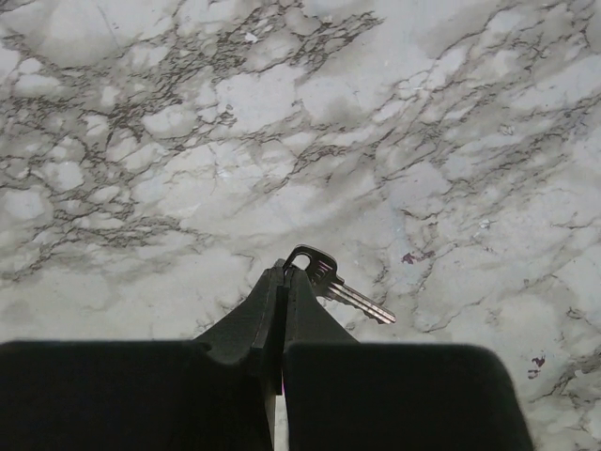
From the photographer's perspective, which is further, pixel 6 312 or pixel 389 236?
pixel 6 312

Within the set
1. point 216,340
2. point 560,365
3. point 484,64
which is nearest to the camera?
point 216,340

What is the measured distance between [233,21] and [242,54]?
2.3cm

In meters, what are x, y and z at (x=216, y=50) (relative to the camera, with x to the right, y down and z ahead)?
(-0.062, -0.127, 0.259)

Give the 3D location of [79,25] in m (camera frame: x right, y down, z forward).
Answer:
(-0.160, -0.146, 0.260)

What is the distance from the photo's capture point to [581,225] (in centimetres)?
26.9

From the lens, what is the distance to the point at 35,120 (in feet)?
0.894

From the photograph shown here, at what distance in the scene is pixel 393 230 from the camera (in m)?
0.276

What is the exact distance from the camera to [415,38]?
0.252m

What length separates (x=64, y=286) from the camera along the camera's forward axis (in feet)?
0.966

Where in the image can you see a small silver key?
[349, 294]

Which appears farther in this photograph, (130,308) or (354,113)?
(130,308)

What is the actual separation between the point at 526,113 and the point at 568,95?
3.0 cm

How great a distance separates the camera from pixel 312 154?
0.268 m

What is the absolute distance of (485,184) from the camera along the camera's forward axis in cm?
26.7

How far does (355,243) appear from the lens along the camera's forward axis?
278mm

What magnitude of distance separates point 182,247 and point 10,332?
0.168 m

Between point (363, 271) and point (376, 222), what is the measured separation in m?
0.039
